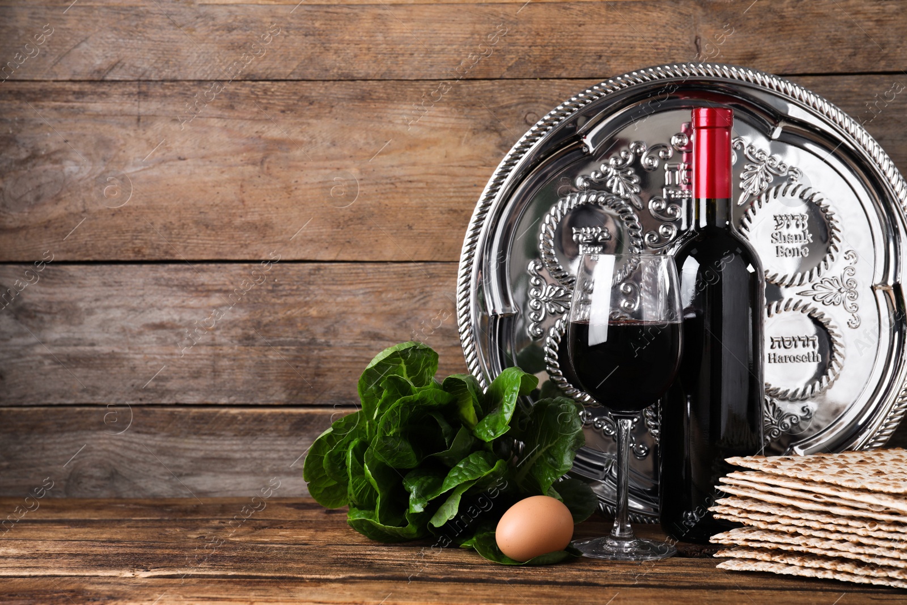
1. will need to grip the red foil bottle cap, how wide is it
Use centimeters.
approximately 2.6 centimeters
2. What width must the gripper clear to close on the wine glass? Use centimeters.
approximately 7.1 centimeters
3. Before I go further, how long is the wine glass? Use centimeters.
approximately 20.4 centimeters
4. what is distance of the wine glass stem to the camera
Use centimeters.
approximately 68.5 centimeters
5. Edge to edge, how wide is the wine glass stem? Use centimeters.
approximately 0.8 centimeters
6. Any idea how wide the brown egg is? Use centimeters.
approximately 3.8 centimeters
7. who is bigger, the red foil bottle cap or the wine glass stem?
the wine glass stem
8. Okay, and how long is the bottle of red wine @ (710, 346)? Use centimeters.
approximately 30.2 centimeters
